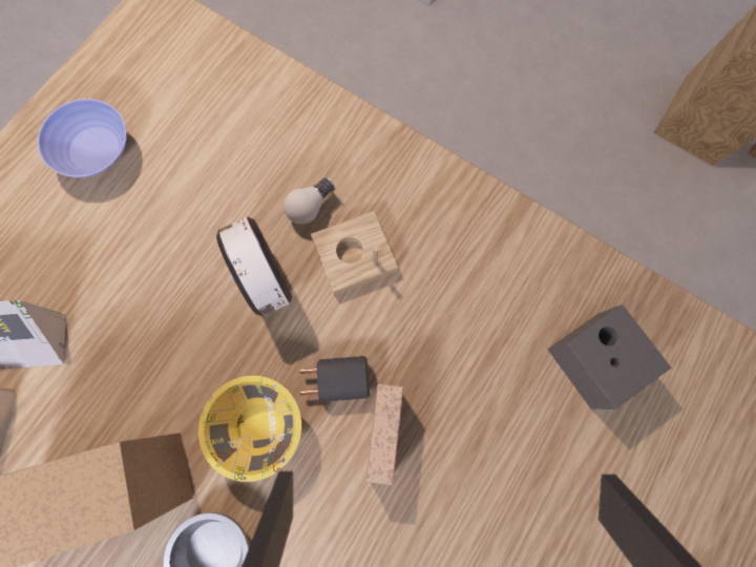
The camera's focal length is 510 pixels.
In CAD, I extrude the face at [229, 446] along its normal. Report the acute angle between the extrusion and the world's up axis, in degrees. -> 59 degrees
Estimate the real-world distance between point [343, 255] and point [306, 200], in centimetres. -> 6.5 centimeters
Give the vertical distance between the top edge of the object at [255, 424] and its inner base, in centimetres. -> 3.4 centimeters
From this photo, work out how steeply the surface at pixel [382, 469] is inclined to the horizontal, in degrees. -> 0 degrees
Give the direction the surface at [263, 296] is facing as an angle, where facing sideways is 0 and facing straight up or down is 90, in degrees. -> 35 degrees
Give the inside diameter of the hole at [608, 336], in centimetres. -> 1.7 centimeters
